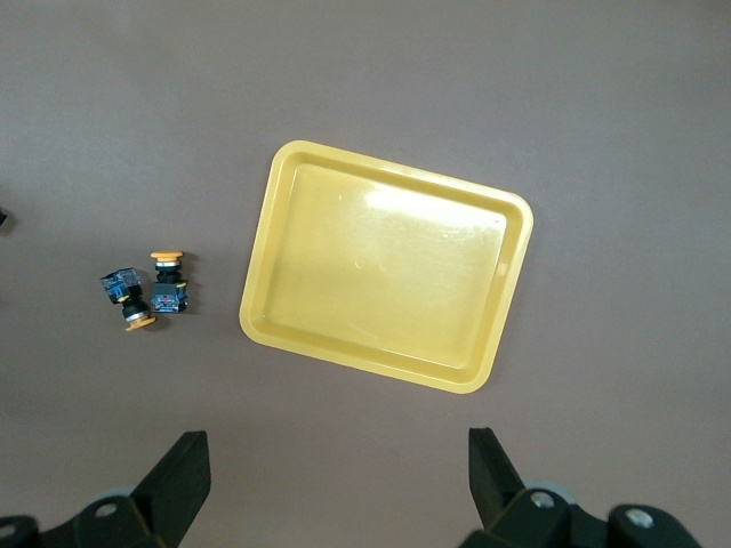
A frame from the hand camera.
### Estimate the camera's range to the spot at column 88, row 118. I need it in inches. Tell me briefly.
Depth: 22.7 inches.

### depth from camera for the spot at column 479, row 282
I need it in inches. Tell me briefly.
The depth is 22.8 inches.

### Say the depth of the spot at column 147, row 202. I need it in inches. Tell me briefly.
23.1 inches or so.

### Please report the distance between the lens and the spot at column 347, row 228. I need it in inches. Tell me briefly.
I'd say 22.7 inches.

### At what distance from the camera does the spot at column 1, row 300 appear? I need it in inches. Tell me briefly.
About 24.0 inches.

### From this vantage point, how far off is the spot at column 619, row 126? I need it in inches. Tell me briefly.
It's roughly 21.6 inches from the lens.

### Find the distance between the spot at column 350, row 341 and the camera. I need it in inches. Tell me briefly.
About 23.4 inches from the camera.

